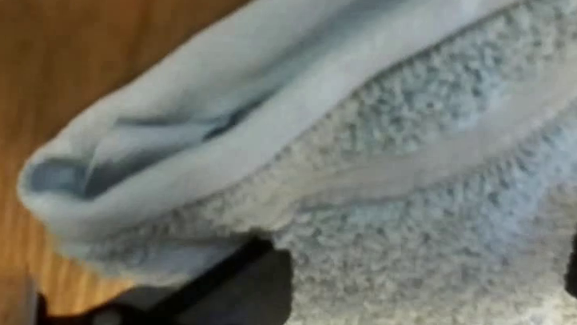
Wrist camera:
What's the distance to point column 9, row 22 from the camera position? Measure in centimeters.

11 cm or so.

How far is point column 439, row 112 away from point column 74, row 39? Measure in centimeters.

My estimate is 7 cm.

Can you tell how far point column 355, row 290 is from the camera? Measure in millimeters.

It's roughly 140 mm from the lens.

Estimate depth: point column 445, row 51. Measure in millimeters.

The depth is 110 mm.

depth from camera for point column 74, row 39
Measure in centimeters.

Roughly 11 cm from the viewpoint.

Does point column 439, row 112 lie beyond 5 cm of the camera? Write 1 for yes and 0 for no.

1

